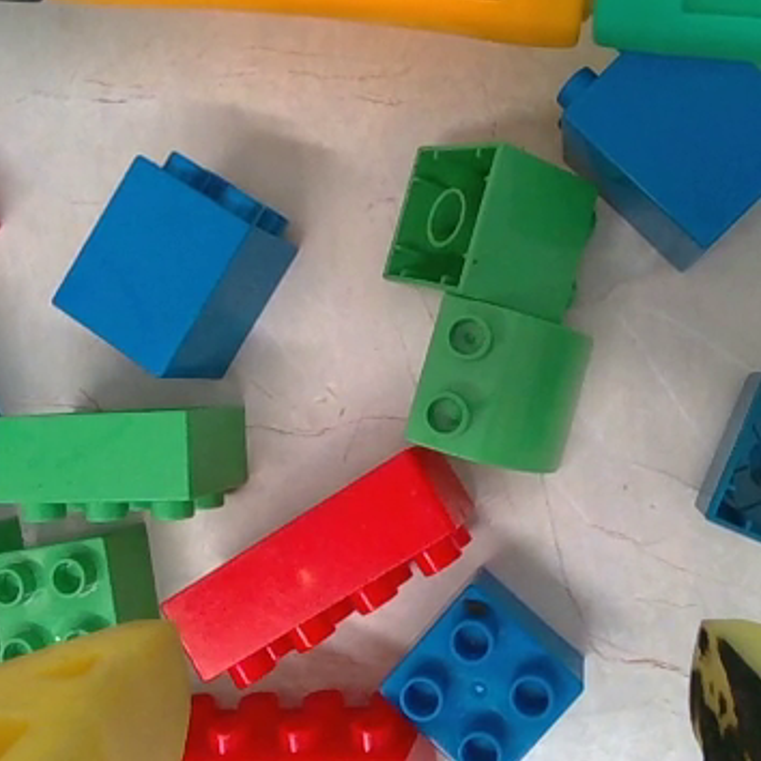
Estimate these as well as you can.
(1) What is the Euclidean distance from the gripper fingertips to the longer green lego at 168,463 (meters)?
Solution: 0.103 m
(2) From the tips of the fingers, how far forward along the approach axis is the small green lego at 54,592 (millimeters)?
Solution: 79 mm
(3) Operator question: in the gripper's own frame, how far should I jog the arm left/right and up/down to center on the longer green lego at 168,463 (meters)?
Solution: left 0.056 m, down 0.029 m
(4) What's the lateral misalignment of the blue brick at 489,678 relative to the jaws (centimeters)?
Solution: right 1.2 cm
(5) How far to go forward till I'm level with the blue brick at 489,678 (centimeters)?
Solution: 6.0 cm
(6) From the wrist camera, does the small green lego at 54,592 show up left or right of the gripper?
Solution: left
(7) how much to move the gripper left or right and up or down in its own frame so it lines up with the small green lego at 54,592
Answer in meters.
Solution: left 0.086 m, down 0.063 m
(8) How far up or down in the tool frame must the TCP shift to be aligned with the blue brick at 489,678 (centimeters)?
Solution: down 6.7 cm
